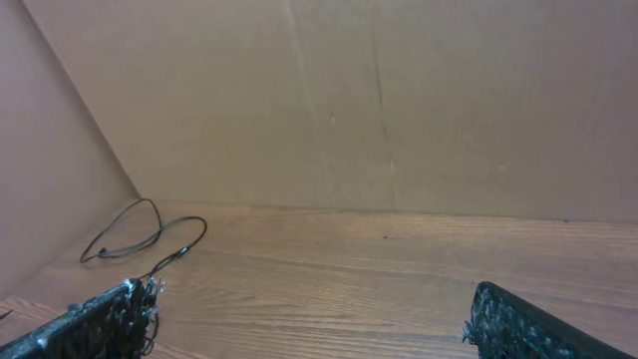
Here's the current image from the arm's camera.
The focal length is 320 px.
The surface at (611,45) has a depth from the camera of 40.8 centimetres.
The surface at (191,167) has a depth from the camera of 86.2 centimetres.
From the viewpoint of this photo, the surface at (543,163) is 52.3 centimetres away.
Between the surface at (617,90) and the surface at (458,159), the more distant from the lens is the surface at (458,159).
